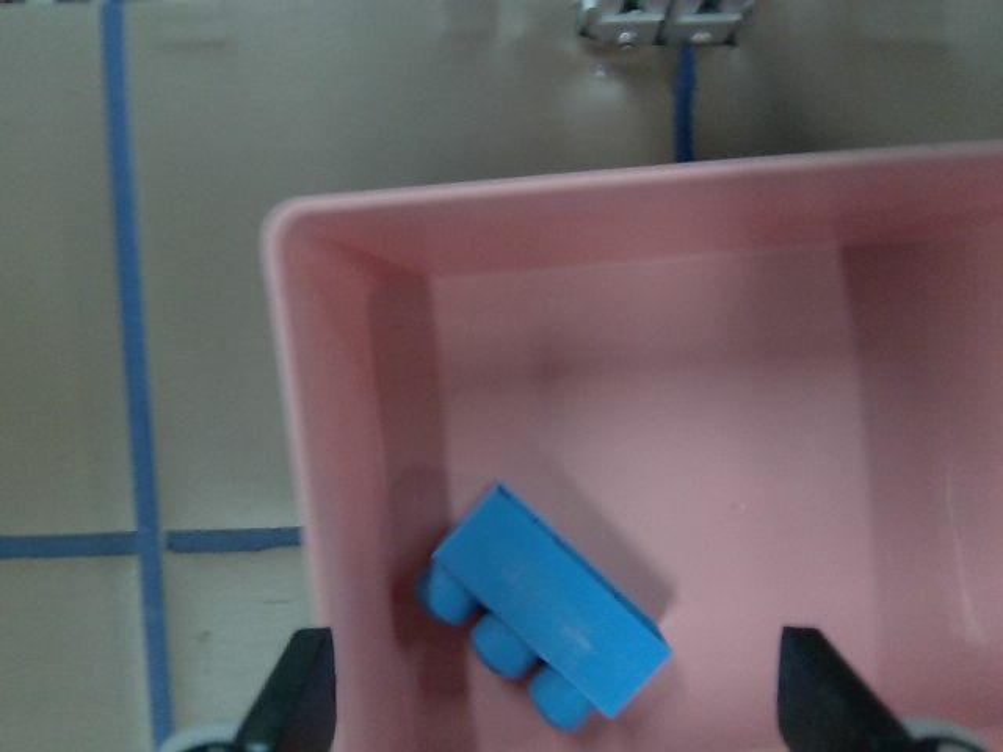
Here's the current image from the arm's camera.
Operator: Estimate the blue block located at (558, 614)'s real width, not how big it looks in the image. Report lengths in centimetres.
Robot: Maybe 6.2 centimetres.
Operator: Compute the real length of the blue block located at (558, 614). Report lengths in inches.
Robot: 4.1 inches, roughly.
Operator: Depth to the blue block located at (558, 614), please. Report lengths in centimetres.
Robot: About 31.0 centimetres.
